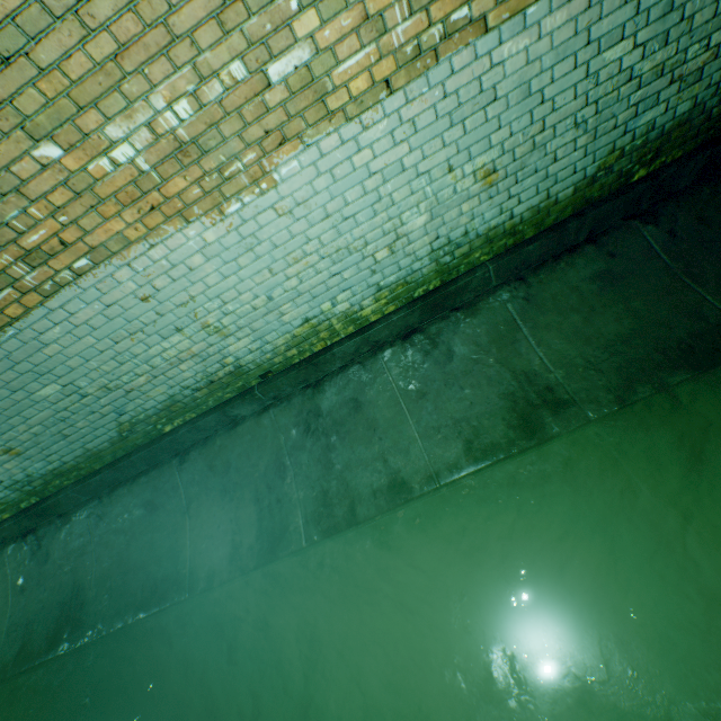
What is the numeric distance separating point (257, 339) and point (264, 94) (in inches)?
73.0

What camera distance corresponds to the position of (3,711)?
3.54 meters

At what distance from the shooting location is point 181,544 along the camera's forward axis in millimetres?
3586

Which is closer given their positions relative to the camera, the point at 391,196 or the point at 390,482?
the point at 391,196

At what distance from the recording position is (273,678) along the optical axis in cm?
270

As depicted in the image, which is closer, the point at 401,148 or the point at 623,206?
the point at 401,148

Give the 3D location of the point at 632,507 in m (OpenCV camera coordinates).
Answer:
(1.80, 0.97, 2.38)

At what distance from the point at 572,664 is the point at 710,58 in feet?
13.4

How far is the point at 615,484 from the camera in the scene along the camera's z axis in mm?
2490

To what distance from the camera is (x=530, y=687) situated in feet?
6.89

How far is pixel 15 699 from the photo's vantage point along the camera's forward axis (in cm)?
357

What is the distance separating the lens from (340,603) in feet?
9.20

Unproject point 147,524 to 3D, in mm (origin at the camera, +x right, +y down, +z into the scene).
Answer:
(-2267, 1741, 3828)

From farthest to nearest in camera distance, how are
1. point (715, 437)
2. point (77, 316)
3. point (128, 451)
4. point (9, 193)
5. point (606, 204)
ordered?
1. point (128, 451)
2. point (606, 204)
3. point (77, 316)
4. point (715, 437)
5. point (9, 193)

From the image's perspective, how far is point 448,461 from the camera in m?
2.95

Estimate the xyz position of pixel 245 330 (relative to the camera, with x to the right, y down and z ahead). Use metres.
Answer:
(-1.02, -0.26, 3.19)

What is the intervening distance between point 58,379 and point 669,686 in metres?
4.62

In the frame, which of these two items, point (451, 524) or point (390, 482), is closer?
point (451, 524)

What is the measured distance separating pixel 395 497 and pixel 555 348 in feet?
6.04

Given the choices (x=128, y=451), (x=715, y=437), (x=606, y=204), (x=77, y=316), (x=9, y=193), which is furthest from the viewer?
(x=128, y=451)

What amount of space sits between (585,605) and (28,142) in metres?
4.13

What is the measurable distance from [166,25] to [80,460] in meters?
3.96

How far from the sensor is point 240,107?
207cm
